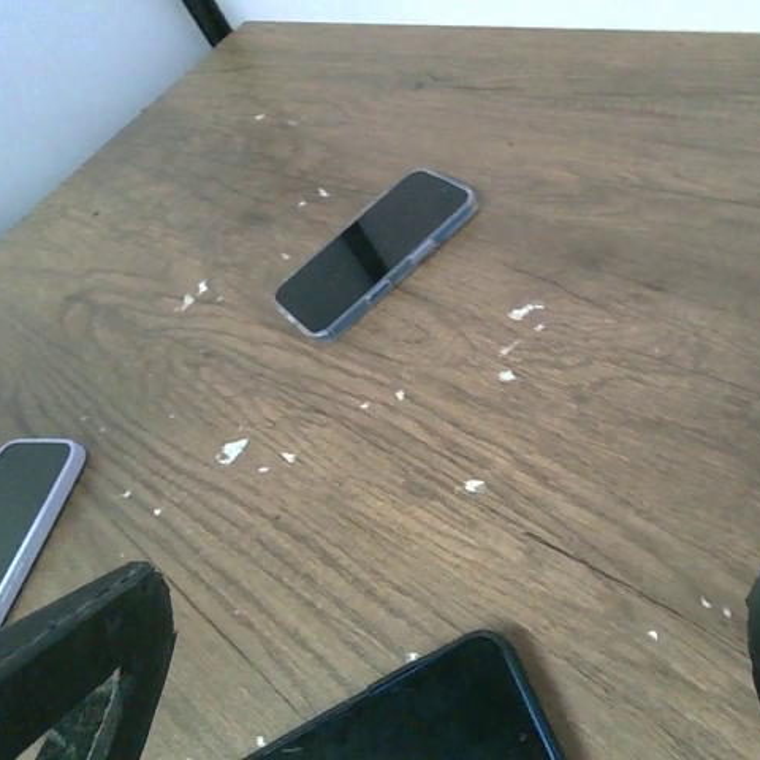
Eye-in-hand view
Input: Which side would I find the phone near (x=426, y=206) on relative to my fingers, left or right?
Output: left
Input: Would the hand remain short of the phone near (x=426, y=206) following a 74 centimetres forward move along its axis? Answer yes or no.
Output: no
